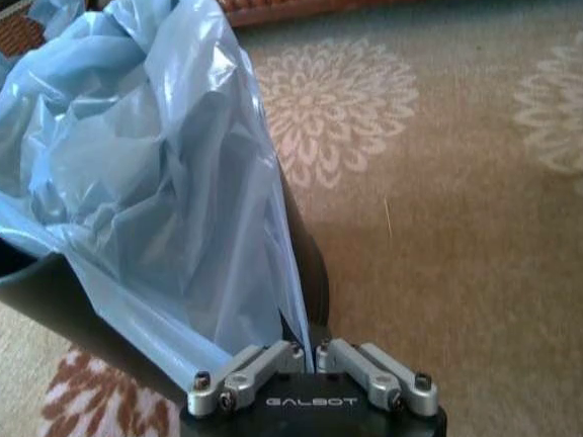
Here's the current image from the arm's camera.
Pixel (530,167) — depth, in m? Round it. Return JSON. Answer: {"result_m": 0.47}
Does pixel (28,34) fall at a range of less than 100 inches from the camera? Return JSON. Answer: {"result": true}
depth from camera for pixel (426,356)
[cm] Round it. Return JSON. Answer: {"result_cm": 36}
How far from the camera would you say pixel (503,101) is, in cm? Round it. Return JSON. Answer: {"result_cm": 57}
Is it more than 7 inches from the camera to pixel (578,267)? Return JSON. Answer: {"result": true}
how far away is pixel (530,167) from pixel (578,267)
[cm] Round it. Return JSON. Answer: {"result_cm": 14}
